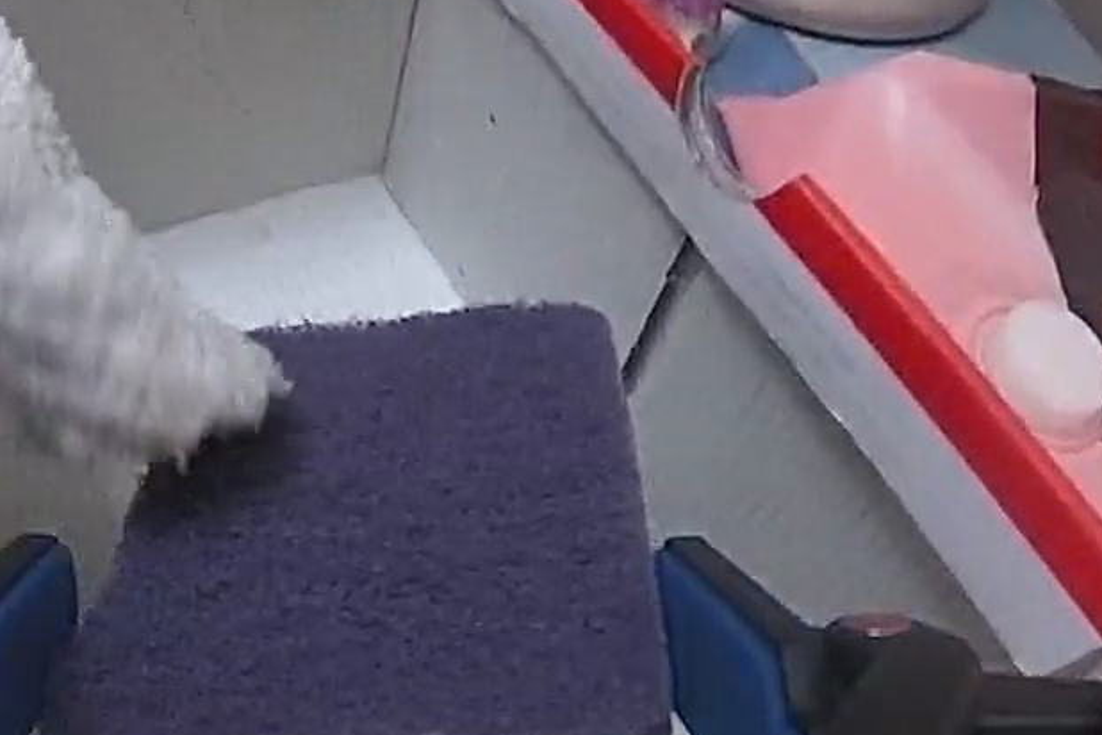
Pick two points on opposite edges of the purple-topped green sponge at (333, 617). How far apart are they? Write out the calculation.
True size: about 6.1 cm
Opposite edges: (82, 627), (654, 605)
Size in pixels = sqrt((654 - 82)^2 + (627 - 605)^2) = 572 px
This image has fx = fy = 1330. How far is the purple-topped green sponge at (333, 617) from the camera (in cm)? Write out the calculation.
Distance from the camera = focal length * true size / size in pixels = 1330 * 6.1 / 572 = 14.2 cm
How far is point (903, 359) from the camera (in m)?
0.19
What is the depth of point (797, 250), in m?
0.20
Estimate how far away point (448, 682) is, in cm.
12.9
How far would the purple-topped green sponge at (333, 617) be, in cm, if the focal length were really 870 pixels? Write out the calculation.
Distance from the camera = focal length * true size / size in pixels = 870 * 6.1 / 572 = 9.3 cm
